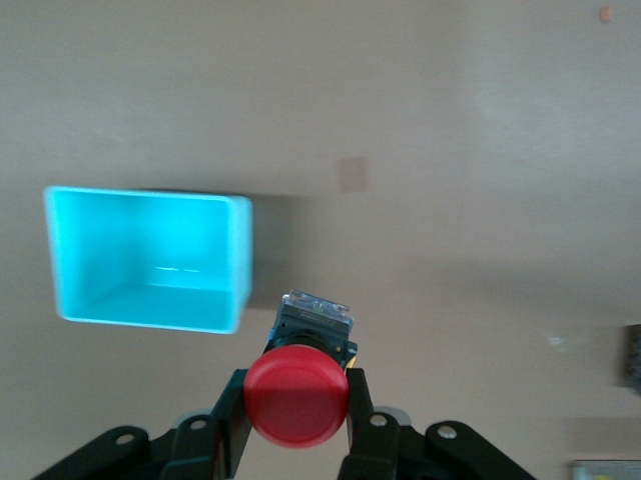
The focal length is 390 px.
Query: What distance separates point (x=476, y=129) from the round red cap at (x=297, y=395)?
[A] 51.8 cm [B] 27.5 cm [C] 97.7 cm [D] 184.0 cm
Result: B
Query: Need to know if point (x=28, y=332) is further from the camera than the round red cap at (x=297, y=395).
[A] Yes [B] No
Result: A
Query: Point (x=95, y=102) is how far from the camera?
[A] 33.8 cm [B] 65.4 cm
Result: A
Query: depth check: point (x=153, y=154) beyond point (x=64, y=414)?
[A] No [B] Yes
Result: A
